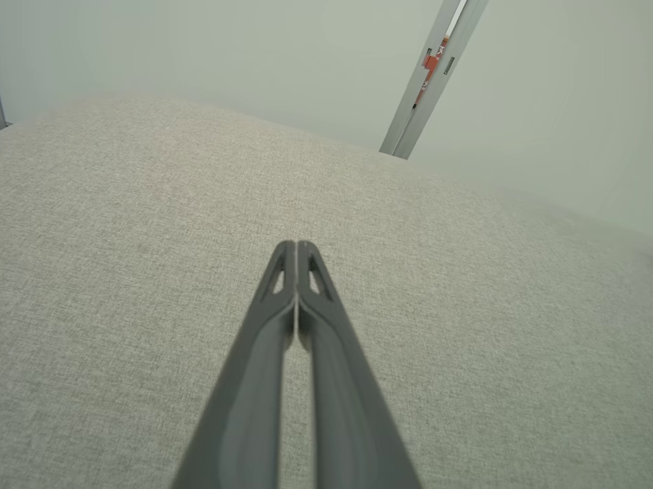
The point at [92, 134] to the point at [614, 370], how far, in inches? 19.9 inches
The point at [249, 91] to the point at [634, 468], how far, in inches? 31.5 inches
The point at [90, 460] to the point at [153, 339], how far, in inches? 2.4 inches
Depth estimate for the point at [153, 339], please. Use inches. 6.9 inches
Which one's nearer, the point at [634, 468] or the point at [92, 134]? the point at [634, 468]
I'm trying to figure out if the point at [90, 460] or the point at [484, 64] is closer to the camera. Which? the point at [90, 460]
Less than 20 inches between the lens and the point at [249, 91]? nope
